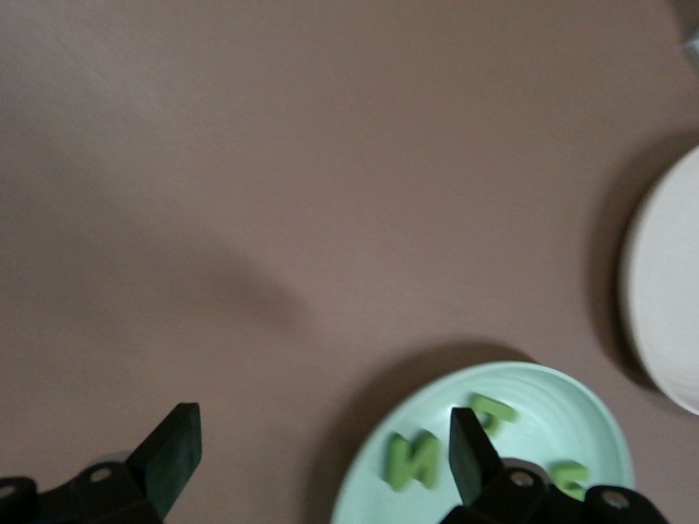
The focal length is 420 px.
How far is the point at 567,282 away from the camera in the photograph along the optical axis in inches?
11.34

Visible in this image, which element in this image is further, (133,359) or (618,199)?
(618,199)

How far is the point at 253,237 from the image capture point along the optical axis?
230mm

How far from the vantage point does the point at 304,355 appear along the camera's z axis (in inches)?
9.51

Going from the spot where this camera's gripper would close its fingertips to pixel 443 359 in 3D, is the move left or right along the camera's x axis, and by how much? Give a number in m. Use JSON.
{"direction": "right", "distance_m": 0.068}

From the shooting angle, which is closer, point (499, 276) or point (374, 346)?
point (374, 346)

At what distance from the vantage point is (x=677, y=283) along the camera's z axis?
0.310 metres

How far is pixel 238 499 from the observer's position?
0.776ft

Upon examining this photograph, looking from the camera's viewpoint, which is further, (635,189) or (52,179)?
(635,189)

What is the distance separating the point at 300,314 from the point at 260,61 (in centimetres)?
13.9

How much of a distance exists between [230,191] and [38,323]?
4.45 inches

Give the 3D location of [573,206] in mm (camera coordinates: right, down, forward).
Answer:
(150, -41, 285)

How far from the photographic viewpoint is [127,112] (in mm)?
208

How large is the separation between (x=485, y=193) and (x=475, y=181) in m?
0.010

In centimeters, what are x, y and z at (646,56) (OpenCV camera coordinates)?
(20.4, -14.7, 29.3)

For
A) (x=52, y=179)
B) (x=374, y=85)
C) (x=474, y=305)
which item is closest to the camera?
(x=52, y=179)

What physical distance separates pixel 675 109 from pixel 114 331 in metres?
0.394

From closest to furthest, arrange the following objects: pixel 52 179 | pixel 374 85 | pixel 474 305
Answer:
1. pixel 52 179
2. pixel 374 85
3. pixel 474 305

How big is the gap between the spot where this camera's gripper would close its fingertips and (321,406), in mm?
85

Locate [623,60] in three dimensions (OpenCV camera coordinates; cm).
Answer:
(18.5, -14.2, 28.8)

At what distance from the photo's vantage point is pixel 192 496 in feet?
0.753

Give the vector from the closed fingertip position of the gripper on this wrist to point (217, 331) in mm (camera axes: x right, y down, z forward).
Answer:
(-62, -27, 63)

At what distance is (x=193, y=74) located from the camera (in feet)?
0.707

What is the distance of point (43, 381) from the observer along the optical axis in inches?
8.13

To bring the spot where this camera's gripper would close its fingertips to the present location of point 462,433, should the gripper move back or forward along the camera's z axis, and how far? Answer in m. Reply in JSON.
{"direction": "back", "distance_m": 0.033}
